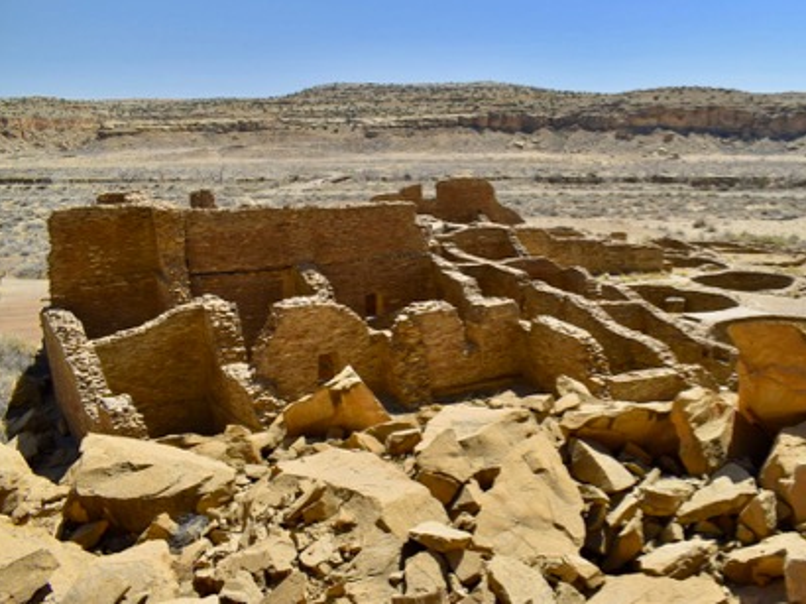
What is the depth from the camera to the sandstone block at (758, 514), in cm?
489.5
